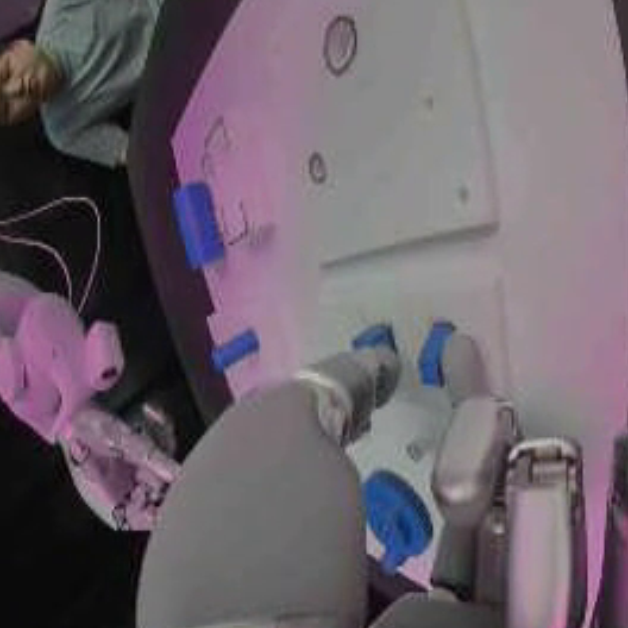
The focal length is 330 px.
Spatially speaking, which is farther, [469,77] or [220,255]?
[220,255]

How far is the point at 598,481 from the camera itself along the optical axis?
0.088m

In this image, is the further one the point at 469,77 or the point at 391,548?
the point at 391,548

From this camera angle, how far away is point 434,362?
11.9 cm

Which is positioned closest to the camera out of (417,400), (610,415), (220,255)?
(610,415)

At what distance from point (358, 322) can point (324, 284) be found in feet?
0.099

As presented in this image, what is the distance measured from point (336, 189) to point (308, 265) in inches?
2.00

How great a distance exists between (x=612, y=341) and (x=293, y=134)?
0.565 ft

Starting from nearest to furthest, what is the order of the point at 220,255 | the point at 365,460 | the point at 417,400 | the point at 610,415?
the point at 610,415, the point at 417,400, the point at 365,460, the point at 220,255

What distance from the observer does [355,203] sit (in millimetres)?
153

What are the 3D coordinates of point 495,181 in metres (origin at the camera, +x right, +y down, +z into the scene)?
(0.062, -0.042, 0.103)

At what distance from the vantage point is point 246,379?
33.9 cm

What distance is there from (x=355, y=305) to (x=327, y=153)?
0.212 feet

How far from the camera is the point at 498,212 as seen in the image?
105mm

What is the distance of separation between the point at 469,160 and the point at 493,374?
0.068 meters

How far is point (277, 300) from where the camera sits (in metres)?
0.246

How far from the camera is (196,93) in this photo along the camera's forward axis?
283mm

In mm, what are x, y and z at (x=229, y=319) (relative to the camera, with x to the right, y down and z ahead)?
(-86, 3, 336)

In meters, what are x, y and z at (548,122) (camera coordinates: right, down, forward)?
(0.071, -0.056, 0.084)

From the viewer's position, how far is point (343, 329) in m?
0.188

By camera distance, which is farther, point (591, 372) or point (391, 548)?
point (391, 548)

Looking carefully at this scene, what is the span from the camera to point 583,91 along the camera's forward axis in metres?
0.072

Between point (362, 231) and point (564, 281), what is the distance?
0.091 metres
